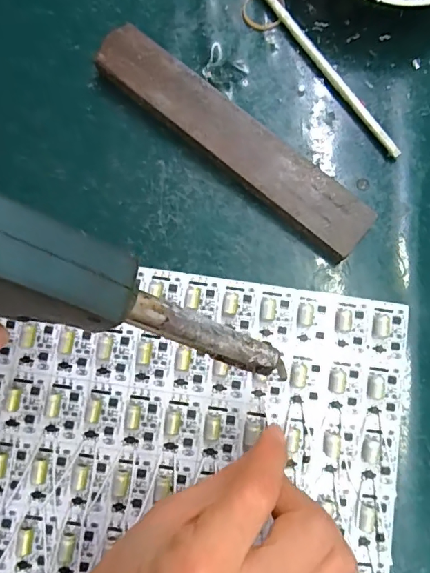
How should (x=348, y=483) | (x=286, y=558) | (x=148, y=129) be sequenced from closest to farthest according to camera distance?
(x=286, y=558), (x=348, y=483), (x=148, y=129)

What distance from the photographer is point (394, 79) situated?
28.8cm

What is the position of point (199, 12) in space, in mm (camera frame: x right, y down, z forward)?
(-10, -183, 296)

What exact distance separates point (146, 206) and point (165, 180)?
0.80 inches

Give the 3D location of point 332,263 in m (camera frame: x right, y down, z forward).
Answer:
(0.072, -0.015, 0.273)

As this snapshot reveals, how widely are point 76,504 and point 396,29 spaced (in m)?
0.352

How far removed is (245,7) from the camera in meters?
0.296

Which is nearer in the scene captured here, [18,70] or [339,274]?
[339,274]

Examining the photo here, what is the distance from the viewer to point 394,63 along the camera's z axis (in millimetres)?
289

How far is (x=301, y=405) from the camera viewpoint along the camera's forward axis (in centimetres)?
26.2

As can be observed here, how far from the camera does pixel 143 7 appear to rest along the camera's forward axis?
302mm

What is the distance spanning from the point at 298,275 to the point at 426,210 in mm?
91

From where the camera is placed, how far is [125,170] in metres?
0.287

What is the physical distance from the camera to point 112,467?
0.260 m

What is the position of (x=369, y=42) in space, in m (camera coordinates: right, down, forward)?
(0.103, -0.163, 0.292)

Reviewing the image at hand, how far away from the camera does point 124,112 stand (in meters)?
0.293

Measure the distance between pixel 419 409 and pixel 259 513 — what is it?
0.410ft

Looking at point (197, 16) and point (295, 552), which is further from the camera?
point (197, 16)

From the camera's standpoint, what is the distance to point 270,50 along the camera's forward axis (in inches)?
11.45

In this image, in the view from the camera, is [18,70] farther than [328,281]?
Yes

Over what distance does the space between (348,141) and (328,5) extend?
9.5 centimetres

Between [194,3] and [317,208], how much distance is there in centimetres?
16.5

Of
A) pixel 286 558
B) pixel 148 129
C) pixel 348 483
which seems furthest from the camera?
pixel 148 129
